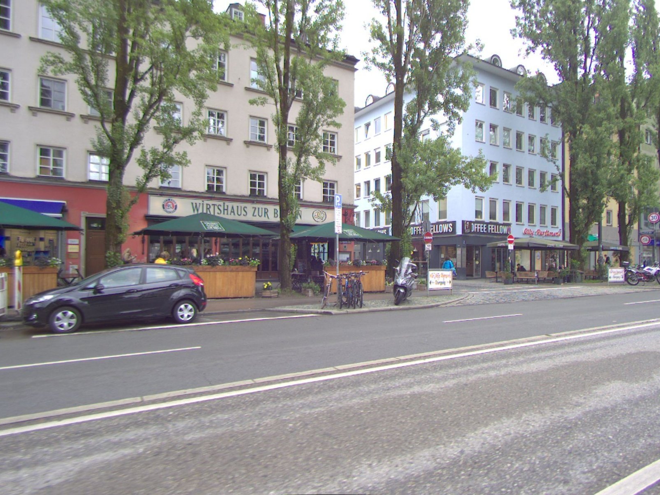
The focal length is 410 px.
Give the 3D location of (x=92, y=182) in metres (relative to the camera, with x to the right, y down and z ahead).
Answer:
(-10.95, -2.85, 18.78)

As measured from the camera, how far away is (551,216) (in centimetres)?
3786

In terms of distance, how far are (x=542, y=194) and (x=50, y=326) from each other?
125ft

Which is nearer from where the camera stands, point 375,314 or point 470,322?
point 470,322

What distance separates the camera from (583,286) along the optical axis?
20361mm

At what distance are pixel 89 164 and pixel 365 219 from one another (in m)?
27.9

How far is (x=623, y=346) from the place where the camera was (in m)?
6.14

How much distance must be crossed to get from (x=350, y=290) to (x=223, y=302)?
5109 millimetres

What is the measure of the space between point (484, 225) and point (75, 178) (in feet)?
91.2

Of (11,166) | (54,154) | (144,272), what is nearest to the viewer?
(144,272)

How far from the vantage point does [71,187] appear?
1841 centimetres

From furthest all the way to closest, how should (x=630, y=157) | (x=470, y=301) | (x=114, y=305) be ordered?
1. (x=630, y=157)
2. (x=470, y=301)
3. (x=114, y=305)

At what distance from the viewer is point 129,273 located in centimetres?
974

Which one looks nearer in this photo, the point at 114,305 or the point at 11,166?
the point at 114,305

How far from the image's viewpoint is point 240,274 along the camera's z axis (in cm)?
1528

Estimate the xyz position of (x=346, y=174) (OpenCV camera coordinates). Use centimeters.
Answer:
(105, -446, 2599)

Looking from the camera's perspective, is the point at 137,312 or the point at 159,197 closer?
the point at 137,312

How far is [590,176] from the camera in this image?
26.7m

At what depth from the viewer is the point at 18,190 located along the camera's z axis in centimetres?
1749

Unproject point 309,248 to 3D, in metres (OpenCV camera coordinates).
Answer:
(-1.28, 0.08, 25.05)

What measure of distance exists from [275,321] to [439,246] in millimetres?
25618

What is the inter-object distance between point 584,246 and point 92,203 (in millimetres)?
35356

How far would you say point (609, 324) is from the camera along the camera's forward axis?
820 cm
